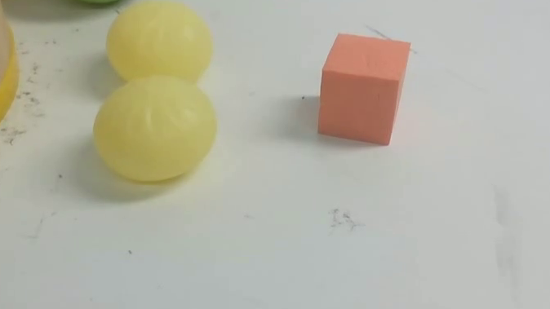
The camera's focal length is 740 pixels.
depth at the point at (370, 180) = 34.3 centimeters
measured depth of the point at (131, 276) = 29.4 centimeters
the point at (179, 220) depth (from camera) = 32.0 centimeters
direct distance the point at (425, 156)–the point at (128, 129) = 14.0 centimeters
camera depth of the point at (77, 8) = 46.6 centimeters
